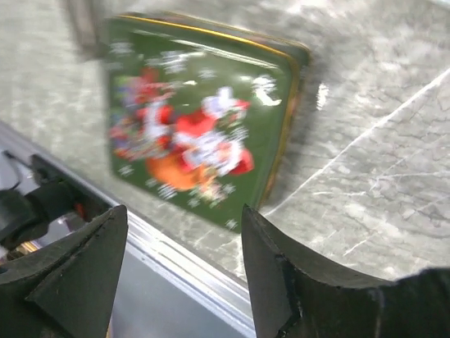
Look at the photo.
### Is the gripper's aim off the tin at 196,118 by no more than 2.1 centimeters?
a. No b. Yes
a

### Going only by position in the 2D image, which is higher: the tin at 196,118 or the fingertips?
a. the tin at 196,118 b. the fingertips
a

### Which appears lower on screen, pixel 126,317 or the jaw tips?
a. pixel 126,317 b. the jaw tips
a

